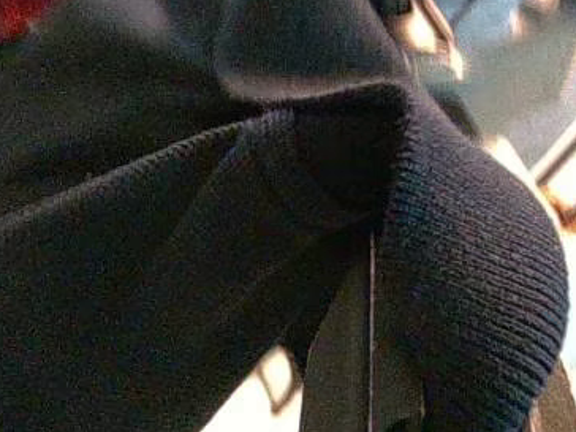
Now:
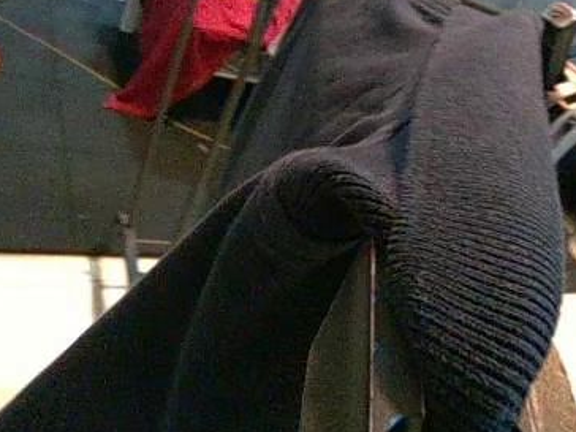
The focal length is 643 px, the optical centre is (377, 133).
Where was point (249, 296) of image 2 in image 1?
on the gripper
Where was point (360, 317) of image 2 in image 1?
on the gripper
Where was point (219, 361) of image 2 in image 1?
on the gripper
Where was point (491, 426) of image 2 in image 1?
on the gripper
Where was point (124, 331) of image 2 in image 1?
on the gripper
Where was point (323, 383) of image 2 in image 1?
on the gripper
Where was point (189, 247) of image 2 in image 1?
on the gripper
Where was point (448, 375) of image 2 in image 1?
on the gripper
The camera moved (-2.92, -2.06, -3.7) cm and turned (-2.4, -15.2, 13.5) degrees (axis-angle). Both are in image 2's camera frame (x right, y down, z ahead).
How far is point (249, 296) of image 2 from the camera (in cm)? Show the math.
Match in image 1: it moves with the camera, so can't triangulate
Estimated depth ≈ 9.7 cm
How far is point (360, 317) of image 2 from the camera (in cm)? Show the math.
Match in image 1: it moves with the camera, so can't triangulate
Estimated depth ≈ 6.9 cm
